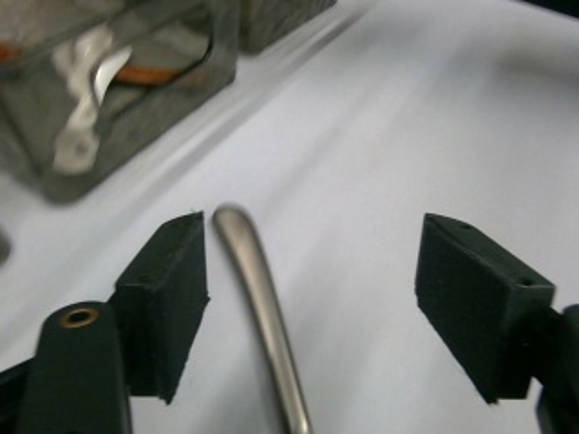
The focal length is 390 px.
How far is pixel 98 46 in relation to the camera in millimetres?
157

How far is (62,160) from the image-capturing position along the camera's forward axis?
170 mm

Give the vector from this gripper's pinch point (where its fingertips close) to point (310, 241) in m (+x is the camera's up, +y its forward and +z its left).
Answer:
(-0.005, 0.083, -0.004)

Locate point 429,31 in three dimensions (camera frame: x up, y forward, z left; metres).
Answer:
(0.169, 0.359, -0.127)

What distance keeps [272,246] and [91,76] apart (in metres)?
0.108

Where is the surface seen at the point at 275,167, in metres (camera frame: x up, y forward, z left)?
(0.028, 0.225, 0.008)

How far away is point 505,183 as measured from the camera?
9.67 inches

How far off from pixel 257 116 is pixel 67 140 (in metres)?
0.117

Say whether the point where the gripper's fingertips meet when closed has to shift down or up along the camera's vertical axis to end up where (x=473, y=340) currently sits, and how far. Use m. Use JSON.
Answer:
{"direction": "down", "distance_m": 0.017}

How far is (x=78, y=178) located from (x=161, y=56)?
0.131 meters

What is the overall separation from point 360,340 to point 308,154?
114 mm

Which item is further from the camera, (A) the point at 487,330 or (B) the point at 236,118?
(B) the point at 236,118

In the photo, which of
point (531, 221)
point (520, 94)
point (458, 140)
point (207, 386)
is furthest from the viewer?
point (520, 94)

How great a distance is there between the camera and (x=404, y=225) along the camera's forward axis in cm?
21.3

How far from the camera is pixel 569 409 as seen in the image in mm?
63

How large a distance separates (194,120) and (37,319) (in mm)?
138

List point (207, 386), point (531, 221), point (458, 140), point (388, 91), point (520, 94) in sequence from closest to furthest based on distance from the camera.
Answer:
point (207, 386) < point (531, 221) < point (458, 140) < point (388, 91) < point (520, 94)

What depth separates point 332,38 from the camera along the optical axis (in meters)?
0.328

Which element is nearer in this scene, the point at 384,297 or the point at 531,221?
the point at 384,297

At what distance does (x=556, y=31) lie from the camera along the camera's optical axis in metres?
0.400

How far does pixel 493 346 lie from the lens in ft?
0.240

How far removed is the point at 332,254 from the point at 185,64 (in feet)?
0.573

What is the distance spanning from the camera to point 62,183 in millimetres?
177

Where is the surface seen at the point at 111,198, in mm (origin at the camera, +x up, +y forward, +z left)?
(10, 194, 89)

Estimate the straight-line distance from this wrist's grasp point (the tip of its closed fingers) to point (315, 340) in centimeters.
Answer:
6.8

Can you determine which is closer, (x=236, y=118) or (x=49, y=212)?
(x=49, y=212)

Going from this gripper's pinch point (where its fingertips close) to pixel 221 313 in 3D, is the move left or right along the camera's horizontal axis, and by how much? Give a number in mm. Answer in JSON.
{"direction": "left", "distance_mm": 35}
